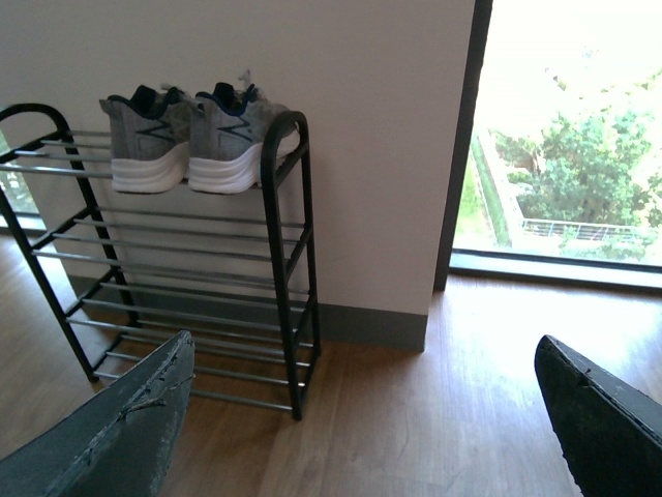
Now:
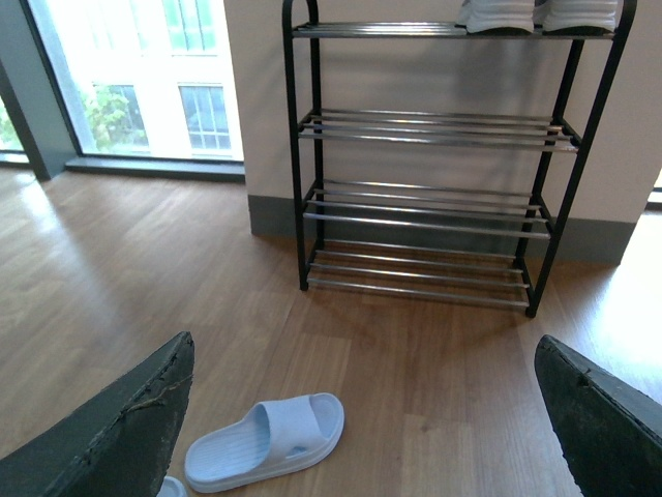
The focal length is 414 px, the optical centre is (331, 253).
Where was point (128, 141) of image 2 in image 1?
hidden
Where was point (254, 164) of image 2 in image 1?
hidden
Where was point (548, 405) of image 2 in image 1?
on the gripper
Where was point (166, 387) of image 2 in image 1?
on the gripper
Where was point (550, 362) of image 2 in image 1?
on the gripper
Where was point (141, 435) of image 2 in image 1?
on the gripper
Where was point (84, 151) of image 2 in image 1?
hidden
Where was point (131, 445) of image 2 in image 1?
on the gripper
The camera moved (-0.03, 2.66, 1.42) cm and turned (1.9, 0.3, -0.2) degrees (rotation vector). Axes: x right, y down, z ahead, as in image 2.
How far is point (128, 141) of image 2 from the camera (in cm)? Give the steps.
In image 1: hidden, so can't triangulate
Estimated depth ≈ 160.0 cm
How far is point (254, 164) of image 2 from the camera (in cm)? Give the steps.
In image 1: hidden, so can't triangulate
Estimated depth ≈ 108.1 cm
